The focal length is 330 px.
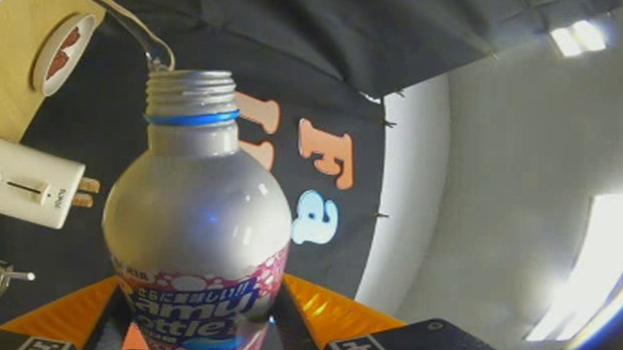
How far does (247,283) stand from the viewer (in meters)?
0.100

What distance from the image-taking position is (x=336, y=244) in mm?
1179

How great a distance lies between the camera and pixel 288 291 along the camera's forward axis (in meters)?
0.131

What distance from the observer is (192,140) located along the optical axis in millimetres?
91

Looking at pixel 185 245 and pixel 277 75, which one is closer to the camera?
pixel 185 245

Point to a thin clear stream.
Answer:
(104,3)

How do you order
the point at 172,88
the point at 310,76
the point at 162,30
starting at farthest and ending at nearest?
the point at 310,76, the point at 162,30, the point at 172,88

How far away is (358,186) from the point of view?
129.2 cm

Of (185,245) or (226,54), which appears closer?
(185,245)

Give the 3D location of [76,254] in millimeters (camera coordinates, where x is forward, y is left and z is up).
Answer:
(615, 536, -234)

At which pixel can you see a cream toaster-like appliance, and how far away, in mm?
(26, 181), 335 mm

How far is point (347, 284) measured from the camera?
1204mm

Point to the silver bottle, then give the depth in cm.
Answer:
(196, 218), 8.7 cm

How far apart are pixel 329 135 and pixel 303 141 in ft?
0.433

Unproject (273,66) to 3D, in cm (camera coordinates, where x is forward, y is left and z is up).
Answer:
(106.5, 11.2, 41.9)

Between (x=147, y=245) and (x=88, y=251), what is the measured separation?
29.53 inches

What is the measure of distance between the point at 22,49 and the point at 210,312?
484 mm

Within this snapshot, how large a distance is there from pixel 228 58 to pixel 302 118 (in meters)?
0.338

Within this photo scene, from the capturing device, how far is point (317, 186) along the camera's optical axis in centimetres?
113.8

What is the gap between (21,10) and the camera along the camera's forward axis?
22.5 cm
